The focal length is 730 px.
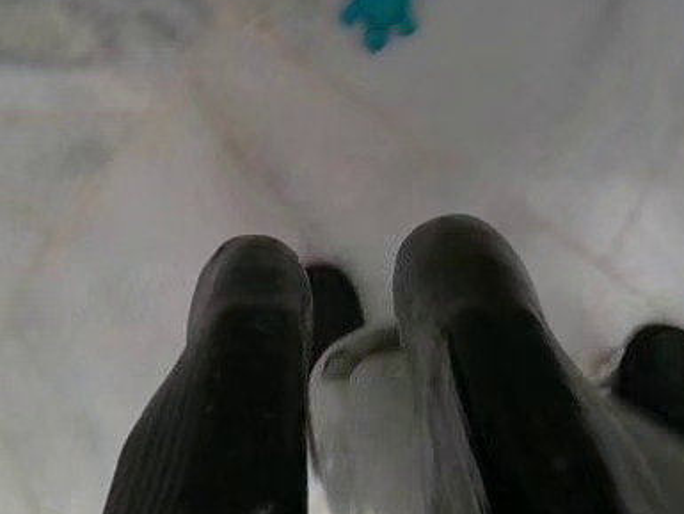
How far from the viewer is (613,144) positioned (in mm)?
637

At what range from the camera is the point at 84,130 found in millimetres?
618

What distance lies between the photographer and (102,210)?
2.040ft

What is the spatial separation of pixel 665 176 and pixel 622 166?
0.039 metres

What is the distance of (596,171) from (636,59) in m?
0.105

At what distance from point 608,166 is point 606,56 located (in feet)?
0.319

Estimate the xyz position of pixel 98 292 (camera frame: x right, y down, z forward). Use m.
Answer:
(-0.217, 0.031, 0.626)

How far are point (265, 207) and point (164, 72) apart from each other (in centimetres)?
14.9

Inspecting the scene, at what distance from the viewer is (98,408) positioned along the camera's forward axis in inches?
24.82

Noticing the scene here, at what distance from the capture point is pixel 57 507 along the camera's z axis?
24.93 inches

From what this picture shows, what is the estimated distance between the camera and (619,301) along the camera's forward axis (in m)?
0.643

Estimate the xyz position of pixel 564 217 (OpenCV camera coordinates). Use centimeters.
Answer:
(19.5, -3.5, 63.7)

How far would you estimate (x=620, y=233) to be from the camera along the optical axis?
0.641m

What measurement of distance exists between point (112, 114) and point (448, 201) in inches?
12.07

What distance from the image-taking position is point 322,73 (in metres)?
0.620

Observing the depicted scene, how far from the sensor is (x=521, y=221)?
0.635 metres

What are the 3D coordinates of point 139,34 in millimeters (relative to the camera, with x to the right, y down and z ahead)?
(-180, -197, 615)

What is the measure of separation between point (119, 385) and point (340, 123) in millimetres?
303
